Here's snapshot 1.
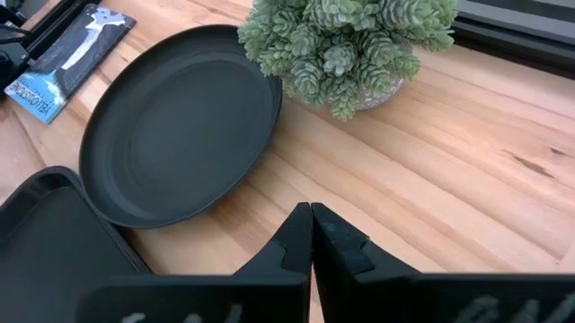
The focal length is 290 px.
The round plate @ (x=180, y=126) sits 34 cm from the camera.
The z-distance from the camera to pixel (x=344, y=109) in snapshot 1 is 21 cm.
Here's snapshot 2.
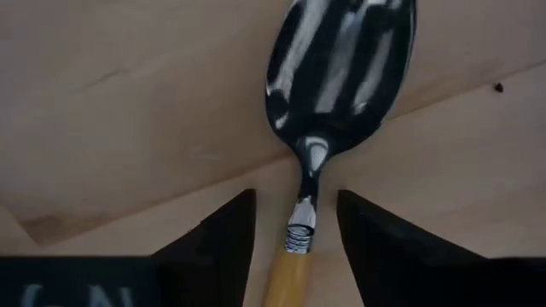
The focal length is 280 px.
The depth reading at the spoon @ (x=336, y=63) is 8 cm.
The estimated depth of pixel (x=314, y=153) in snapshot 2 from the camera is 9 cm.
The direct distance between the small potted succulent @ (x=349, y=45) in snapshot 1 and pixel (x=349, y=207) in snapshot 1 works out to 13 cm.
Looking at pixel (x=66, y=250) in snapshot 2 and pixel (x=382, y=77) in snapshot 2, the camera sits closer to pixel (x=382, y=77) in snapshot 2.
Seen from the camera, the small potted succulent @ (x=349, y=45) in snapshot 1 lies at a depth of 19 cm.
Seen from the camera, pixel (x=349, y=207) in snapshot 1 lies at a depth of 24 cm.
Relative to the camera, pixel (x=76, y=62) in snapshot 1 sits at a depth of 47 cm.
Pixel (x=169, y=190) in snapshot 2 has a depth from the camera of 11 cm.
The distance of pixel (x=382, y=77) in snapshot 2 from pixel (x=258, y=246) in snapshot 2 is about 8 cm.
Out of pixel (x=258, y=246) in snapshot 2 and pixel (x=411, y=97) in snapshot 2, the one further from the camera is pixel (x=258, y=246) in snapshot 2.
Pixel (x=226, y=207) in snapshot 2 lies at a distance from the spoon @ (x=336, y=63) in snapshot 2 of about 5 cm.
